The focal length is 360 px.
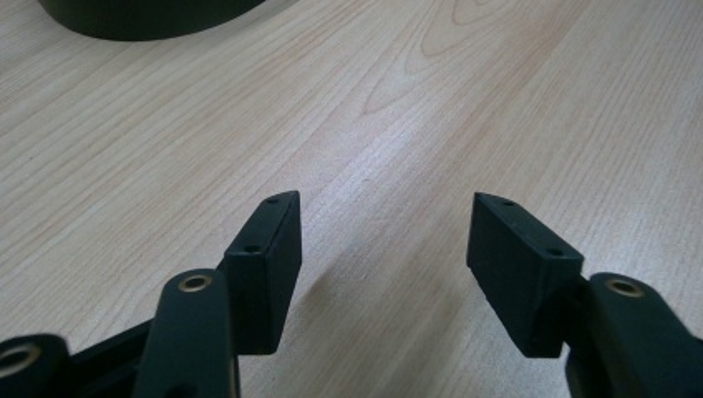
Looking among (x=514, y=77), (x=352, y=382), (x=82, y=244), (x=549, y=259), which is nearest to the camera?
(x=549, y=259)

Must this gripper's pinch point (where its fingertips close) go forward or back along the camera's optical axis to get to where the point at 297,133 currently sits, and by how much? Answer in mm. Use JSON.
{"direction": "forward", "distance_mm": 35}

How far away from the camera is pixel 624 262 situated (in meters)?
0.116

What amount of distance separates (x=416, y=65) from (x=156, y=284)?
0.456 ft

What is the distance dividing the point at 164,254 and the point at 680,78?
0.732 ft

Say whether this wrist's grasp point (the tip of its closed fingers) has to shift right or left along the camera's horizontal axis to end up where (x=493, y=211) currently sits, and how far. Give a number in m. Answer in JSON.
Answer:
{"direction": "right", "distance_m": 0.023}

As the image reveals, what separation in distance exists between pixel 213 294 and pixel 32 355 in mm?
25

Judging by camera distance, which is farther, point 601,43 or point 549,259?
point 601,43

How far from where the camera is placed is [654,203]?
0.127 m

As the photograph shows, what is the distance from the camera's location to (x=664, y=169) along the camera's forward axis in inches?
5.25

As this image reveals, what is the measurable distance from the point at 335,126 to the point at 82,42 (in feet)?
0.469

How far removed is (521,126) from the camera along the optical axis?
14.6 centimetres

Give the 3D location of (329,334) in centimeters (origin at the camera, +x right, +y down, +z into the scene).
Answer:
(-0.6, 4.1, 10.7)

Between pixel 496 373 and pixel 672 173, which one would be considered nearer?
pixel 496 373

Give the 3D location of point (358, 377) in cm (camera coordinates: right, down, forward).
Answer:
(0.3, 5.1, 10.1)

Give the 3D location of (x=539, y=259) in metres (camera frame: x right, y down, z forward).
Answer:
(0.036, 0.012, 0.067)

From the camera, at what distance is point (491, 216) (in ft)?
0.276

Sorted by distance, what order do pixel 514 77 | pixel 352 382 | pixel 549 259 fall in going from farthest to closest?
pixel 514 77 > pixel 352 382 > pixel 549 259

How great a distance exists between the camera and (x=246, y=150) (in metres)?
0.144

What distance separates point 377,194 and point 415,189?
1.4 cm

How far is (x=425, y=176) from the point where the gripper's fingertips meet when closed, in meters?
0.032

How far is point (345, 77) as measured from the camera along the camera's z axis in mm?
163

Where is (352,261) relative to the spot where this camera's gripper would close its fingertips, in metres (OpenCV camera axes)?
(-0.010, 0.014, 0.006)

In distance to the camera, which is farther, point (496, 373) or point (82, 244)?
point (82, 244)

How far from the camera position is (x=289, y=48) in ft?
0.572

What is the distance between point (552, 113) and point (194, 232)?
0.149 meters

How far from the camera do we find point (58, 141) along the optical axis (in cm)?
14.8
